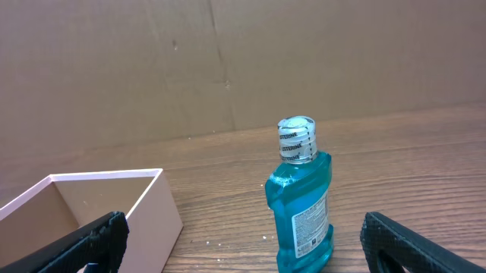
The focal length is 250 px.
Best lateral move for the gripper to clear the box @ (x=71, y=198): right.
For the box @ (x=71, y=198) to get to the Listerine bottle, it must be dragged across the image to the right.
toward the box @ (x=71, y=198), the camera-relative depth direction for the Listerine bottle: farther
